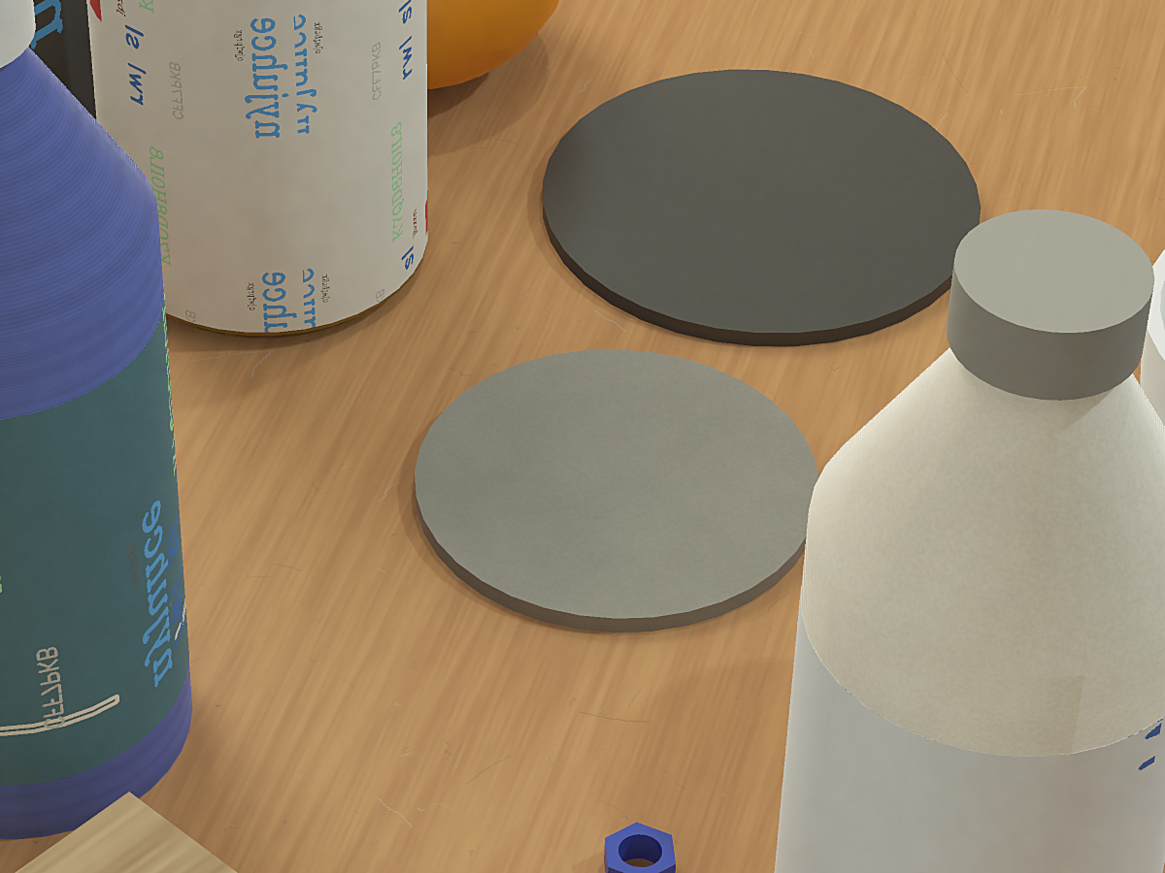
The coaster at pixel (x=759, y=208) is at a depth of 806 millimetres.
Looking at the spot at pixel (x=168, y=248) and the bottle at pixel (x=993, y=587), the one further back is the spot at pixel (x=168, y=248).
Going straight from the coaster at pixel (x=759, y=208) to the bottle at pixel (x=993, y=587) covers 296 millimetres.
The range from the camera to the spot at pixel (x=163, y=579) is 640 millimetres.
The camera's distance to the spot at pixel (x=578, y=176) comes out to 814 millimetres.
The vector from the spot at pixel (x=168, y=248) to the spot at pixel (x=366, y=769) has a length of 145 millimetres.
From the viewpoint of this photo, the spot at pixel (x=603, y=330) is 777 millimetres away.
